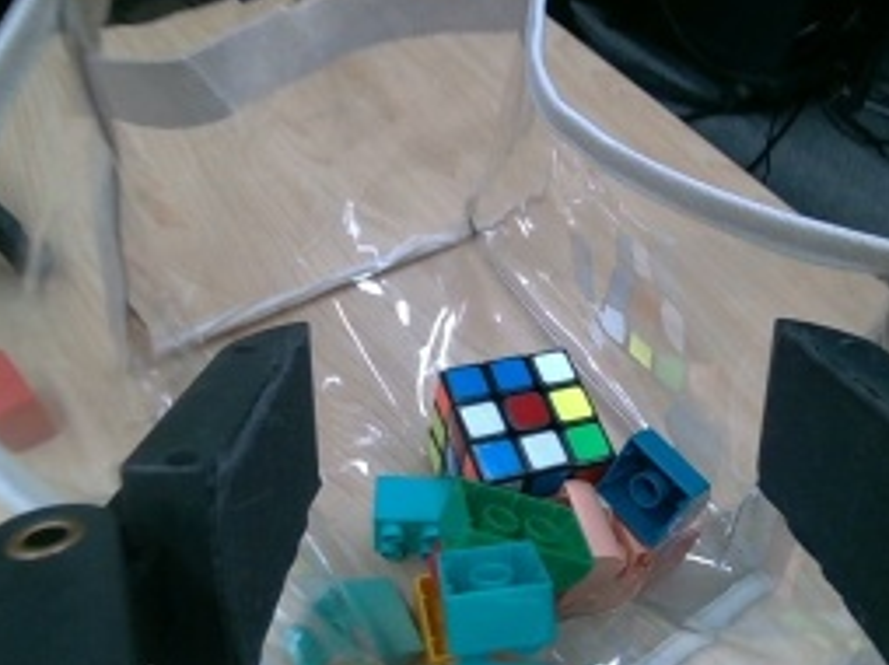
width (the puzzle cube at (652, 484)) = 3.5 centimetres
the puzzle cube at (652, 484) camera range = 28.6 centimetres
